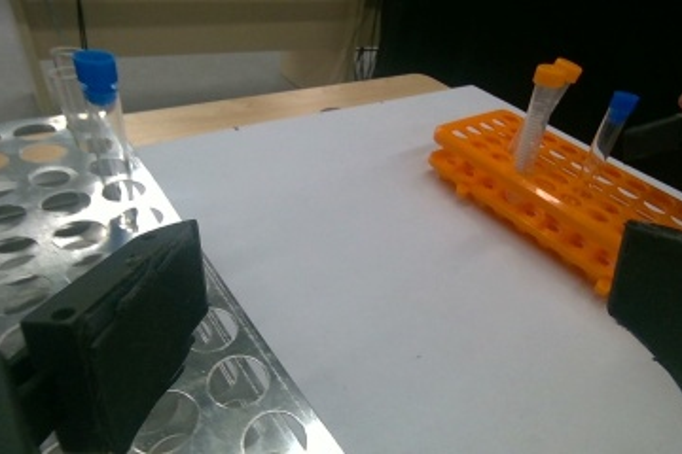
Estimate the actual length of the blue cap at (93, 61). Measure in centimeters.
2.3 cm
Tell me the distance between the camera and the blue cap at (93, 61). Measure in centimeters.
17.5 cm
